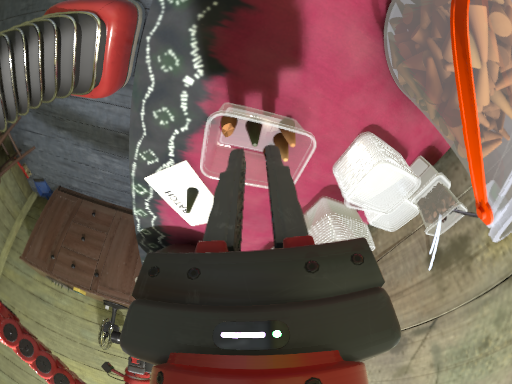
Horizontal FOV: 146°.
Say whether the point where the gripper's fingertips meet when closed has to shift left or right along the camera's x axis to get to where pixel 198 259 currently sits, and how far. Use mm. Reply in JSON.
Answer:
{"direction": "left", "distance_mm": 19}

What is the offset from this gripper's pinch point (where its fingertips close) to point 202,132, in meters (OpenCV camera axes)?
(-0.058, -0.035, 0.043)

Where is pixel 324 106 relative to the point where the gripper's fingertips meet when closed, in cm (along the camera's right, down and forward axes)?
(7.2, -6.0, 2.3)

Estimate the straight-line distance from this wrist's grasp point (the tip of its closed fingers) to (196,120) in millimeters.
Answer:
83

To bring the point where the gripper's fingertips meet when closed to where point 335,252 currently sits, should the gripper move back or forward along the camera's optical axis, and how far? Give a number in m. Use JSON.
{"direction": "back", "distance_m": 0.106}

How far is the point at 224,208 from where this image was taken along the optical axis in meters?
0.099

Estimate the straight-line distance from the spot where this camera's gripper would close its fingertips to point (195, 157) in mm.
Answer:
100

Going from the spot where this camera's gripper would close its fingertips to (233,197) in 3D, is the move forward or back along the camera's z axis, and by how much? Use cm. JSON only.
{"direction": "back", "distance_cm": 5.8}

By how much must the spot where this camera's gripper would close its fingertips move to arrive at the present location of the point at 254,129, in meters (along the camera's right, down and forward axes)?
(-0.001, -0.030, 0.021)

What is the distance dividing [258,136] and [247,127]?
0.019m

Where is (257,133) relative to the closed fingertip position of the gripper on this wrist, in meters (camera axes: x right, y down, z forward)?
(0.002, -0.025, 0.019)

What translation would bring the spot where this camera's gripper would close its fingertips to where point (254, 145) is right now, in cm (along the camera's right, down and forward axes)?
(-0.1, -1.2, 1.2)

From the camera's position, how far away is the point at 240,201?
11.3cm

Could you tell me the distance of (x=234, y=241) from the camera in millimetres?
83

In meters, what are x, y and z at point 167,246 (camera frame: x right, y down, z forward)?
(-0.180, 0.111, 0.373)

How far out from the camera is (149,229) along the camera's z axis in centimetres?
35.3

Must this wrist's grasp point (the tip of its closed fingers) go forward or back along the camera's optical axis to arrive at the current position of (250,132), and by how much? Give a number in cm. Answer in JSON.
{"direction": "forward", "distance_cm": 2.0}

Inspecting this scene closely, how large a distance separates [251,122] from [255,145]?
3.2 cm

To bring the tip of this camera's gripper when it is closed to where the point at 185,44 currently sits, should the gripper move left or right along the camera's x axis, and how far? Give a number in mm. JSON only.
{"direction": "left", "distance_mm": 62}
